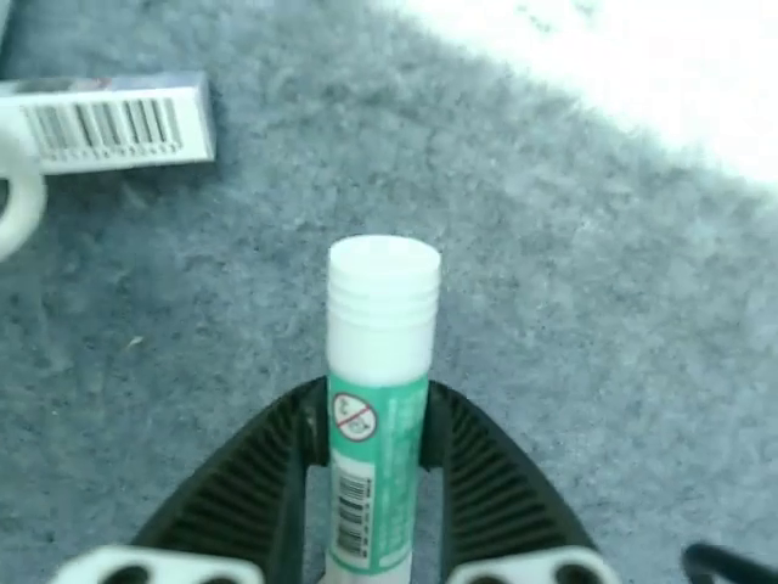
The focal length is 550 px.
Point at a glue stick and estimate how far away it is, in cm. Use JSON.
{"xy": [384, 276], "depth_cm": 10.1}
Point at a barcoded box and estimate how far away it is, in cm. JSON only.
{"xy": [150, 121], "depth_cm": 11.4}
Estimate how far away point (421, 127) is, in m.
0.13
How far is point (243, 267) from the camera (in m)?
0.14
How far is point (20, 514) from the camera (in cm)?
18.4
